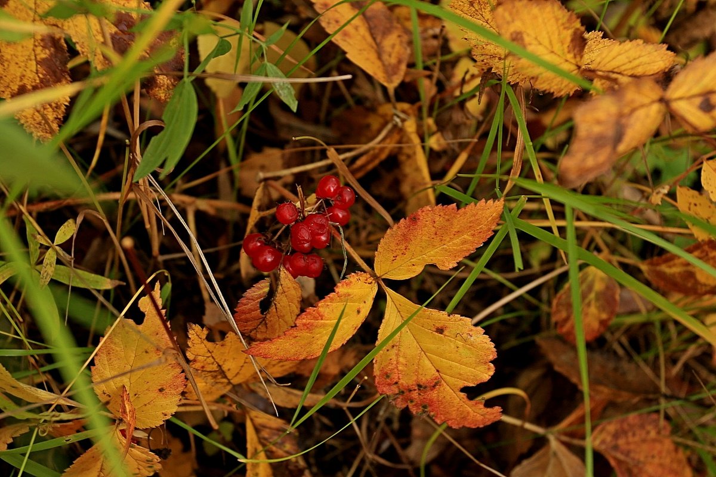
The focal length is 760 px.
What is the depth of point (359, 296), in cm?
26.5
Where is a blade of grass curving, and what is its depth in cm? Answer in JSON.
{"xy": [317, 368], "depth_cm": 25.4}
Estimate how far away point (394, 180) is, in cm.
37.0
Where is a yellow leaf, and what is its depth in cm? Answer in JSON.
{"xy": [140, 366], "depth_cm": 25.8}
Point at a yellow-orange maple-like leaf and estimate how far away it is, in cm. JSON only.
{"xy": [434, 363], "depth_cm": 26.5}
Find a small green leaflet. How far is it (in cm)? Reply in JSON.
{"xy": [172, 132], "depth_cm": 22.5}
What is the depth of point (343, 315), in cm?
26.2
